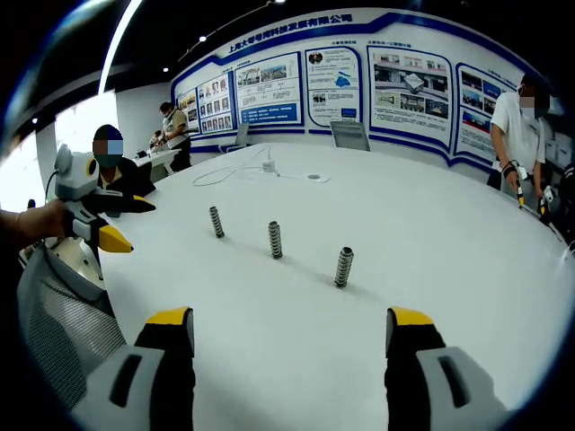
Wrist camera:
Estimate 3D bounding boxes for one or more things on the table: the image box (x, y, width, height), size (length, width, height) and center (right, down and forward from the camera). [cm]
metal spring: [334, 247, 20, 41]; [1.5, 0.9, 5.8]; [6.5, 6.4, 20.8] cm

